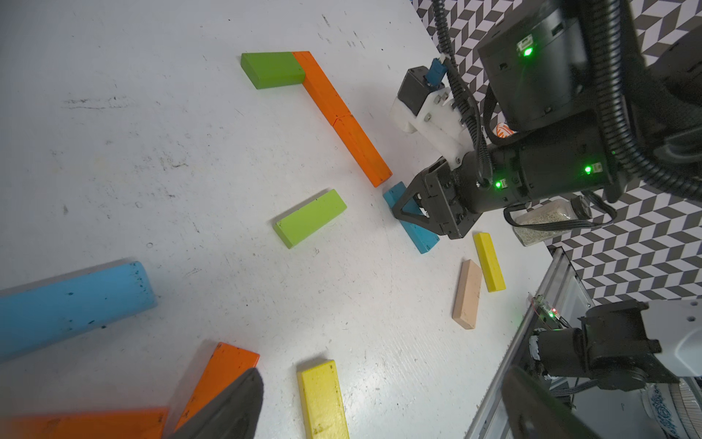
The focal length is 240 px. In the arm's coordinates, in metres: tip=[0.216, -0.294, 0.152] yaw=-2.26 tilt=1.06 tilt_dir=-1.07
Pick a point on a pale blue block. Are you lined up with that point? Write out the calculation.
Pale blue block: at (123, 285)
Going straight down, the gripper lands at: (281, 370)
Offset right in the picture: about -0.107 m
Offset up in the picture: about 0.044 m
Picture right, in the arm's axes = (cos(yaw), sin(yaw)) = (cos(-2.26), sin(-2.26)) = (-0.636, -0.772)
Picture up, in the arm's axes = (-sin(yaw), cos(yaw)) = (0.772, -0.636)
Move = offset right * picture right + offset up * picture up = -0.107 * (-0.636, -0.772) + 0.044 * (0.772, -0.636) = (0.102, 0.055) m
Goal = tip + move = (0.216, -0.294) + (0.102, 0.055) = (0.318, -0.239) m
Length of the move = sqrt(0.102^2 + 0.055^2) = 0.116 m
Lined up (within 0.02 m)? 0.116 >= 0.02, so no
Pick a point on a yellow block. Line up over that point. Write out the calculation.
Yellow block: at (320, 392)
Going straight down, the gripper lands at: (281, 370)
Offset right in the picture: about 0.029 m
Offset up in the picture: about -0.013 m
Picture right, in the arm's axes = (cos(yaw), sin(yaw)) = (cos(-2.26), sin(-2.26)) = (-0.636, -0.772)
Picture up, in the arm's axes = (-sin(yaw), cos(yaw)) = (0.772, -0.636)
Move = offset right * picture right + offset up * picture up = 0.029 * (-0.636, -0.772) + (-0.013) * (0.772, -0.636) = (-0.028, -0.014) m
Goal = tip + move = (0.216, -0.294) + (-0.028, -0.014) = (0.188, -0.308) m
Length of the move = sqrt((-0.028)^2 + (-0.014)^2) = 0.031 m
Lined up before moving (within 0.02 m)? 0.031 >= 0.02, so no
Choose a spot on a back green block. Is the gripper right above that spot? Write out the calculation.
Back green block: at (271, 69)
Going straight down, the gripper lands at: (281, 370)
Offset right in the picture: about -0.061 m
Offset up in the picture: about 0.277 m
Picture right, in the arm's axes = (cos(yaw), sin(yaw)) = (cos(-2.26), sin(-2.26)) = (-0.636, -0.772)
Picture up, in the arm's axes = (-sin(yaw), cos(yaw)) = (0.772, -0.636)
Move = offset right * picture right + offset up * picture up = -0.061 * (-0.636, -0.772) + 0.277 * (0.772, -0.636) = (0.253, -0.129) m
Goal = tip + move = (0.216, -0.294) + (0.253, -0.129) = (0.469, -0.423) m
Length of the move = sqrt(0.253^2 + (-0.129)^2) = 0.284 m
Lined up (within 0.02 m)? 0.284 >= 0.02, so no
